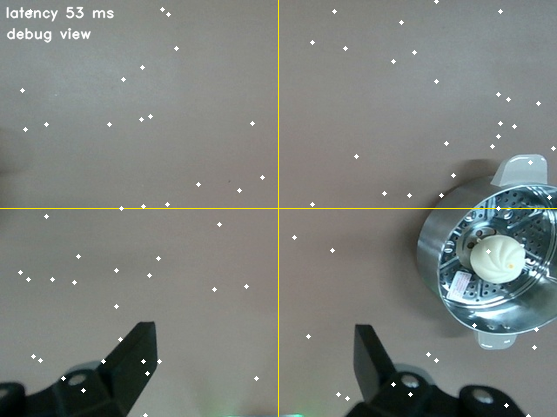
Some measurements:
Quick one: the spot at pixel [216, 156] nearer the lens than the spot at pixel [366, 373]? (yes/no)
no

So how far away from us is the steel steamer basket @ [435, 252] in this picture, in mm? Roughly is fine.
Depth: 494 millimeters.

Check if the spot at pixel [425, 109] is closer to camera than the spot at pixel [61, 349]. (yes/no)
yes

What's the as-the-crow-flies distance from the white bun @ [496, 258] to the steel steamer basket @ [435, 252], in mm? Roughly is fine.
Best guess: 110 millimeters.

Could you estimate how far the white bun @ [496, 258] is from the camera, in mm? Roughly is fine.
Somewhere near 518 millimeters.

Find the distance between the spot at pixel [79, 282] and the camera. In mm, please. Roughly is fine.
Around 564 millimeters.

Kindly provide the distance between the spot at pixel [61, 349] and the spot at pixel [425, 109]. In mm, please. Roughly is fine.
Close to 736 millimeters.

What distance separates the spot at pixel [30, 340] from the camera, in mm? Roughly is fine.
Estimated at 591 millimeters.

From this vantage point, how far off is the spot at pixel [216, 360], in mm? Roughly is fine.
I'd estimate 612 millimeters.

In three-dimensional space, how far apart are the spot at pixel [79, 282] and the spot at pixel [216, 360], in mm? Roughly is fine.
They're about 274 millimeters apart.

